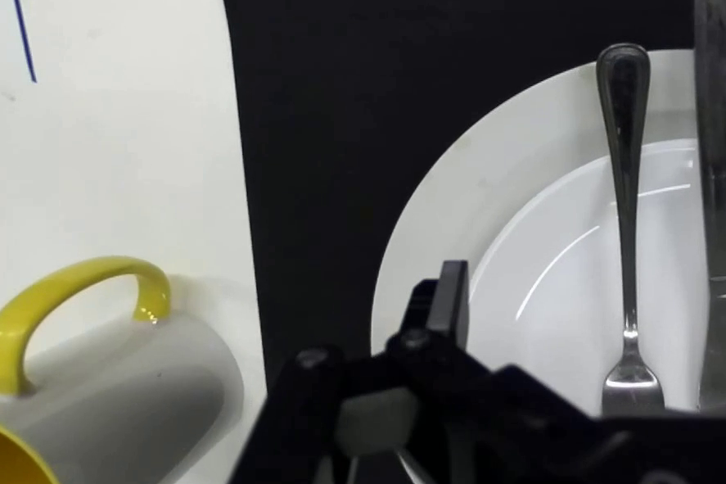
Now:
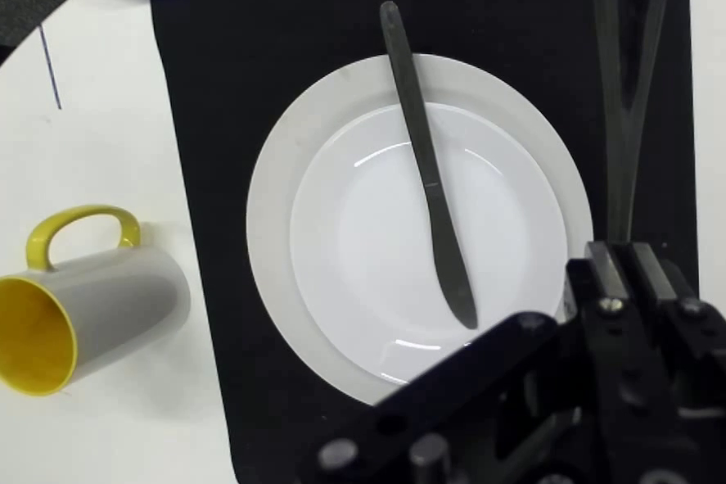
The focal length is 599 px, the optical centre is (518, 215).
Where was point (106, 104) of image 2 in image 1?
[119, 80]
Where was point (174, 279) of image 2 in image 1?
[220, 367]
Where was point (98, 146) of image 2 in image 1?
[100, 147]
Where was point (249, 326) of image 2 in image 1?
hidden
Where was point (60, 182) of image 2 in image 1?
[28, 199]
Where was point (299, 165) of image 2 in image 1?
[476, 219]
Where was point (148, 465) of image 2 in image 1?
out of view
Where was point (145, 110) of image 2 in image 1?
[188, 96]
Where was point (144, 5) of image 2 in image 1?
out of view
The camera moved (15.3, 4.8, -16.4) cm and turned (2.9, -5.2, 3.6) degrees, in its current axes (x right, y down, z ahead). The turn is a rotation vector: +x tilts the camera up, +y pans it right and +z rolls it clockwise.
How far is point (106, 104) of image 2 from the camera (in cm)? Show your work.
Same point in image 1: (119, 80)
Lens distortion: small
Corrected for the turn = (119, 80) rotated by (-2.9, 5.2, -3.6) degrees = (190, 140)
Disparity in x = 190 - 106 = 84 px
Pixels from centre = 190 - 518 = -328 px
Depth = (focal length * move right - pixels from centre * move ahead) / disparity = (599 * 15.3 - (-328) * (-16.4)) / 84 = (9164.7 - 5379.2) / 84 = 3785.5 / 84 = 45.1 cm
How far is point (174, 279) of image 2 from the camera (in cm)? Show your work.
Same point in image 1: (220, 367)
Lens distortion: small
Corrected for the turn = (220, 367) rotated by (-2.9, 5.2, -3.6) degrees = (292, 409)
Disparity in y = 409 - 279 = 130 px
Pixels from centre = 409 - 215 = 194 px
Depth = (focal length * move down - pixels from centre * move ahead) / disparity = (599 * 4.8 - 194 * (-16.4)) / 130 = (2875.2 - (-3181.6)) / 130 = 6056.8 / 130 = 46.6 cm
